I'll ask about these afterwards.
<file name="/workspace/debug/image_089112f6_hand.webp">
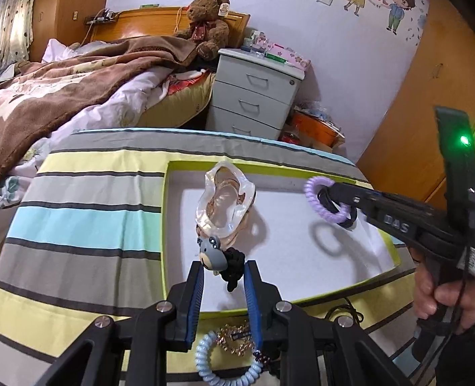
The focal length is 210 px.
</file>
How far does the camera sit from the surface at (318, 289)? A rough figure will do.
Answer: About 18 centimeters.
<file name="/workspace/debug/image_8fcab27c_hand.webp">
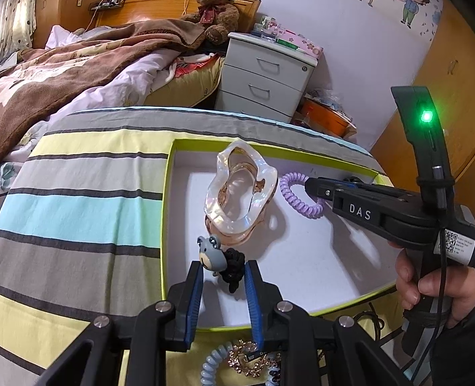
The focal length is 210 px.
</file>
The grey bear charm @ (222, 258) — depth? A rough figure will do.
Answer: About 11 centimeters.
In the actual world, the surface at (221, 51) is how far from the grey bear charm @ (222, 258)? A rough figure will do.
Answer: About 103 centimeters.
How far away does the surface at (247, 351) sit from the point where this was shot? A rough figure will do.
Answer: About 9 centimeters.
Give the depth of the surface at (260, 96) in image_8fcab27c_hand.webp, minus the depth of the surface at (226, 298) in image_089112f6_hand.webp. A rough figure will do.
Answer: 74 centimeters.
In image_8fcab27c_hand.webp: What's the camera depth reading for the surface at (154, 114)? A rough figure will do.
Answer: About 24 centimeters.
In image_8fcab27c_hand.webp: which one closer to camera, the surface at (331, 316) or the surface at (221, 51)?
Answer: The surface at (331, 316).
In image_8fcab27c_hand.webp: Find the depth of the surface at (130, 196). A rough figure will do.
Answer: About 16 centimeters.
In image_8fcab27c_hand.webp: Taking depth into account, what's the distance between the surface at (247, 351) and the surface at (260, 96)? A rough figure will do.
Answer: About 97 centimeters.
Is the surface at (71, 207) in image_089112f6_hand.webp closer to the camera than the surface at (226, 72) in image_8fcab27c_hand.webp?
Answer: Yes.
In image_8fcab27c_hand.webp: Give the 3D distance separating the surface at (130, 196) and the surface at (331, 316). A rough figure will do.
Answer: About 19 centimeters.
